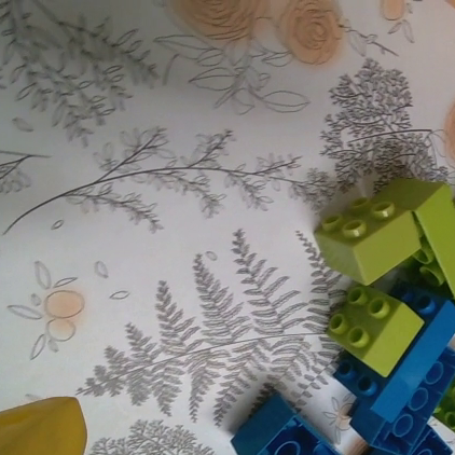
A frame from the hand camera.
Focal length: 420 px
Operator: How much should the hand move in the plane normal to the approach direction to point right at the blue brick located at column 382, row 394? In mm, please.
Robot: The in-plane displacement from the gripper axis to the blue brick located at column 382, row 394 amounts to 48 mm right and 69 mm down.
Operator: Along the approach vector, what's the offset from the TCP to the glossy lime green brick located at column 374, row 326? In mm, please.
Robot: 87 mm along the approach axis.
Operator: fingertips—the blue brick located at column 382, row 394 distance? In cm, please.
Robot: 11.4 cm in a straight line.
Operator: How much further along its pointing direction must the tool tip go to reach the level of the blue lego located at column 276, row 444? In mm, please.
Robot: The blue lego located at column 276, row 444 is 64 mm ahead.
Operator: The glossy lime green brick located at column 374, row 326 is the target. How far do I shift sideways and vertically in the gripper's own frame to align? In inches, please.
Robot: Move the gripper 1.7 in right and 1.5 in down.
